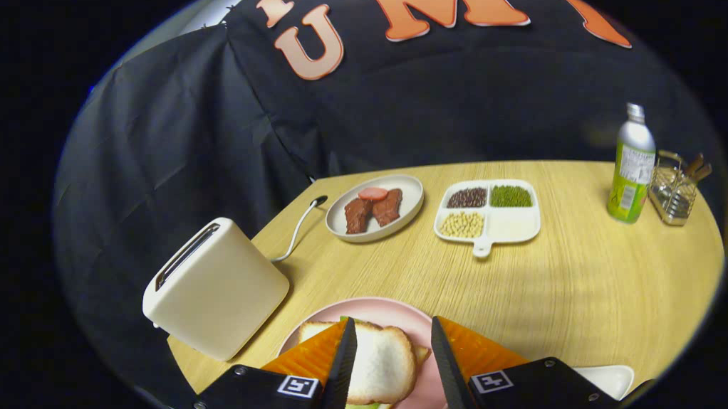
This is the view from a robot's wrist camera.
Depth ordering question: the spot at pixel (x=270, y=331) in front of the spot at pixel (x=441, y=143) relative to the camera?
yes

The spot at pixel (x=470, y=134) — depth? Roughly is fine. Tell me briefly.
The spot at pixel (x=470, y=134) is at a depth of 55 centimeters.

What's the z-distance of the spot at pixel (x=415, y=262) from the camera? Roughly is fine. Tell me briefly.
Along the camera's viewing axis, the spot at pixel (x=415, y=262) is 31 centimeters out.

